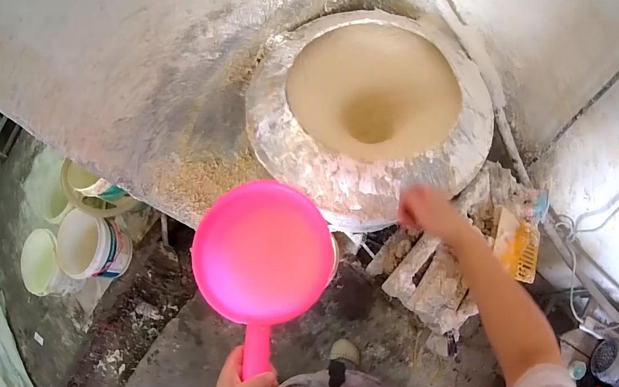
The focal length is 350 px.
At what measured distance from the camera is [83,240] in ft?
3.501

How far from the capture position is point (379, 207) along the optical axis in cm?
60.9

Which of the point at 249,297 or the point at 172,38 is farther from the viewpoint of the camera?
the point at 172,38

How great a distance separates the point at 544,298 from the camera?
3.650ft

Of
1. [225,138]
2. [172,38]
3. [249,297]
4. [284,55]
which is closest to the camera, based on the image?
[249,297]

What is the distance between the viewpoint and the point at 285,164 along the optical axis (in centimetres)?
63.1

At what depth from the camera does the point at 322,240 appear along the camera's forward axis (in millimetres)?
432

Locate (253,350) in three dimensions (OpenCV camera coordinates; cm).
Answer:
(-7.5, 18.8, 39.0)

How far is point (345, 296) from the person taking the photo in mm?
1295

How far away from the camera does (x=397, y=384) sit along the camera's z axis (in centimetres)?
119.4

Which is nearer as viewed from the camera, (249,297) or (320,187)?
(249,297)

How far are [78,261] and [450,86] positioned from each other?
1.330 meters

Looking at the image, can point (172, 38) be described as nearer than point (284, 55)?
Yes

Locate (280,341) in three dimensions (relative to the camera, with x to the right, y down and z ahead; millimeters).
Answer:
(-130, 570, 1271)

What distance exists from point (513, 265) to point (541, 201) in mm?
167

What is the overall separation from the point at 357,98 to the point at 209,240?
46.9 cm

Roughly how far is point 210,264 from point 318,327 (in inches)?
37.67

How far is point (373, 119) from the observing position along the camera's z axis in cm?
81.5

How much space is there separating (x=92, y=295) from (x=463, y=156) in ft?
5.054

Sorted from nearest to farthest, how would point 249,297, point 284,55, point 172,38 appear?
point 249,297, point 172,38, point 284,55

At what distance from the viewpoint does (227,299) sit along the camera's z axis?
16.35 inches

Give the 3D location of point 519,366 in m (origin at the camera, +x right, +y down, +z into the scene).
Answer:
(0.248, 0.205, 0.319)

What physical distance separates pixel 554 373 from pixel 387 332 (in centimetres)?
106.2
